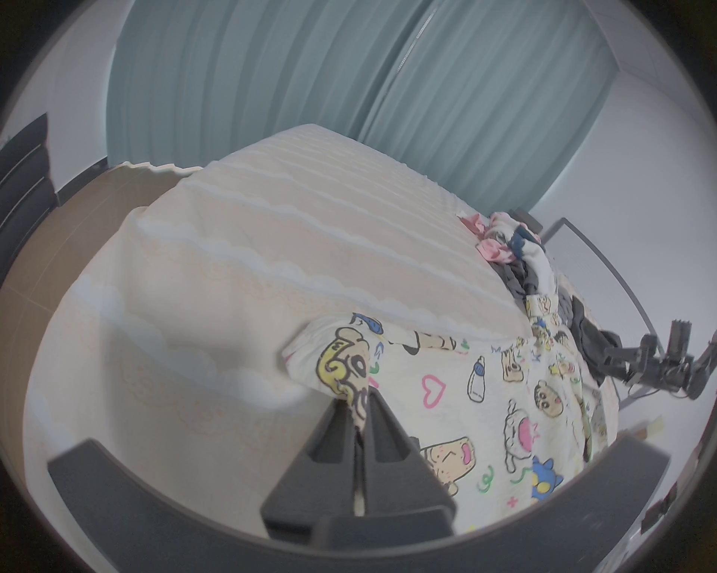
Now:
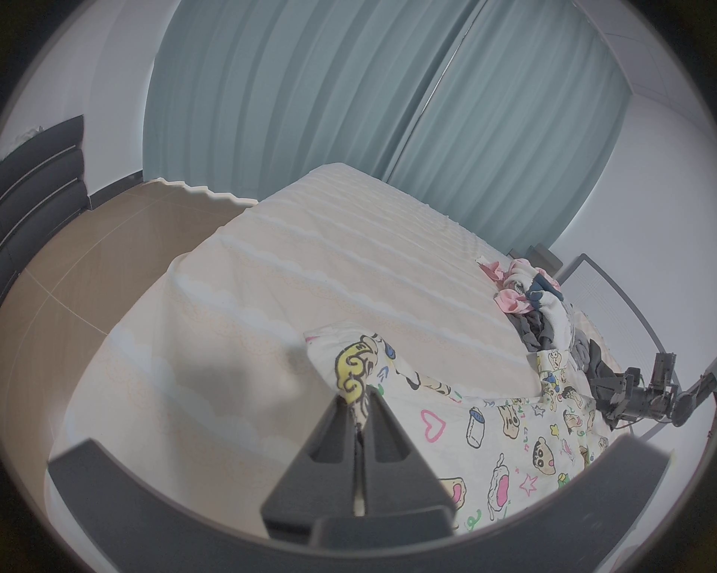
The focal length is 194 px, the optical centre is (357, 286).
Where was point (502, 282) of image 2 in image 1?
[483, 234]
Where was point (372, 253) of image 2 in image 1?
[346, 195]
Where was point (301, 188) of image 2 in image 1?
[270, 143]
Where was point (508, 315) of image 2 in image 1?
[490, 263]
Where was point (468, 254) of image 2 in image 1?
[447, 209]
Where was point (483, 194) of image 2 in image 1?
[462, 156]
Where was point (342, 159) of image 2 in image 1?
[313, 121]
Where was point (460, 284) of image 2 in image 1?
[441, 230]
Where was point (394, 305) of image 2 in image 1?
[372, 239]
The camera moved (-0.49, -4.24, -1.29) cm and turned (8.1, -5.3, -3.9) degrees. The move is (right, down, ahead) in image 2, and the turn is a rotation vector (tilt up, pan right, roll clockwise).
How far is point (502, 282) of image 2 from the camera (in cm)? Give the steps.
Match in image 1: (483, 234)
Lens distortion: too large to triangulate
Estimated depth ≈ 48.0 cm
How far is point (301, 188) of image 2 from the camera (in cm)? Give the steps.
Match in image 1: (270, 143)
Lens distortion: too large to triangulate
Estimated depth ≈ 40.0 cm
